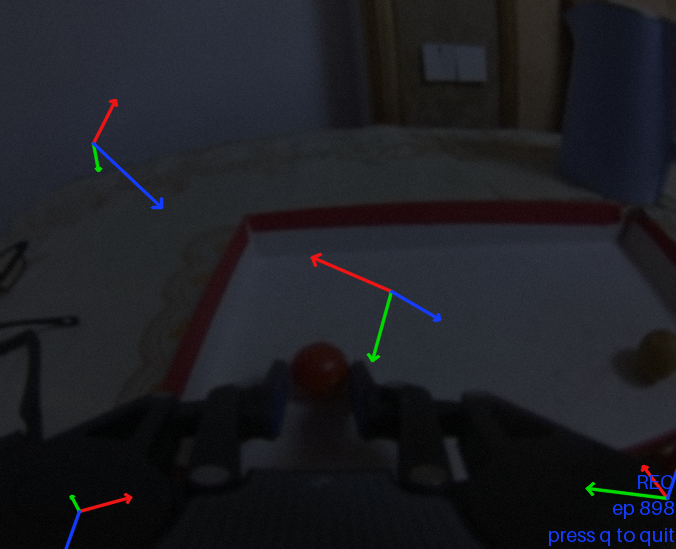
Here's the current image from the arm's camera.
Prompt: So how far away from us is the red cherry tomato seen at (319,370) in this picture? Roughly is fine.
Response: 15 centimetres

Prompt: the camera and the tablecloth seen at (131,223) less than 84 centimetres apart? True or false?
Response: true

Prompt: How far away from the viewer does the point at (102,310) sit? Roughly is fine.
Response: 24 centimetres

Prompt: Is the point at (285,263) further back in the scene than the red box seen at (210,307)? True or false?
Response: true

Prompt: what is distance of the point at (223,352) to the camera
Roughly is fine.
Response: 19 centimetres

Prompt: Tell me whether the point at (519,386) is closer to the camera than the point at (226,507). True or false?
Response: false

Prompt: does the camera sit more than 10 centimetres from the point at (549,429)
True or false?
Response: false

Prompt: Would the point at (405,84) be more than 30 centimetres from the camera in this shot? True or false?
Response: true

